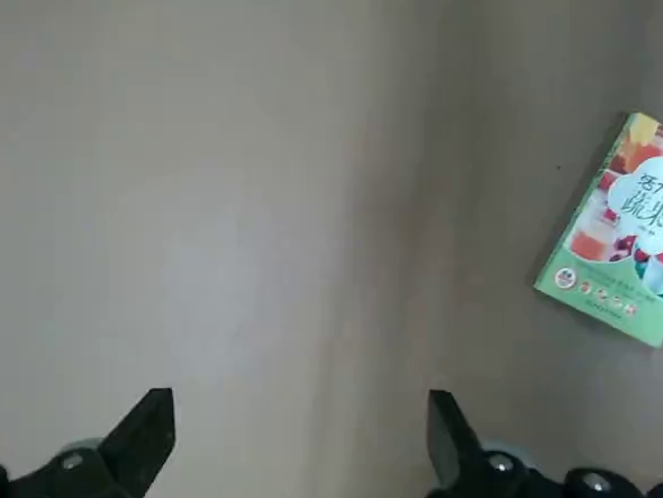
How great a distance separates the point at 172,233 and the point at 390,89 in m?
0.315

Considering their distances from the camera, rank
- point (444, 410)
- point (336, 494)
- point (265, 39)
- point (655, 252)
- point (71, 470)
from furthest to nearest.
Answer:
point (336, 494)
point (655, 252)
point (265, 39)
point (444, 410)
point (71, 470)

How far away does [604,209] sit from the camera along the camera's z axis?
20.96 inches

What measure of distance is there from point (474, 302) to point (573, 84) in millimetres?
287

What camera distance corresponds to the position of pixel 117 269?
0.539 metres

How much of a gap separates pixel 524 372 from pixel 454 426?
0.522 metres

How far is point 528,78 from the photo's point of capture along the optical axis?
519 millimetres

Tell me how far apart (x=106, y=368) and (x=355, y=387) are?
1.066 ft

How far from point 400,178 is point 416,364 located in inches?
9.47

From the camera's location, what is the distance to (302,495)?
58.9 centimetres

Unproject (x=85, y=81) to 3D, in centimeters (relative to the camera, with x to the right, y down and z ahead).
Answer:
(-28.8, -19.7, 50.7)

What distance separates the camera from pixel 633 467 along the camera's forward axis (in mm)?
595

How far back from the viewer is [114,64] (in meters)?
0.505

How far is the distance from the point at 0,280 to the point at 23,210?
95 mm

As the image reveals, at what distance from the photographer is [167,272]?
0.541 meters

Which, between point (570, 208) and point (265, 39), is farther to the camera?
point (570, 208)

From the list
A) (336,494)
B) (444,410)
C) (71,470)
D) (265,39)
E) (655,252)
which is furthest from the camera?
(336,494)

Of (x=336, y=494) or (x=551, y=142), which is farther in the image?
(x=336, y=494)

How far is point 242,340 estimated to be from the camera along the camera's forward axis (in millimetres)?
555

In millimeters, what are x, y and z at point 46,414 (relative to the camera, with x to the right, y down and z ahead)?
(-376, 218, 563)

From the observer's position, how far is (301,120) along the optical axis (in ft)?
1.704

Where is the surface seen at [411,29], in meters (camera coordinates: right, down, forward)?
(0.093, -0.255, 0.508)
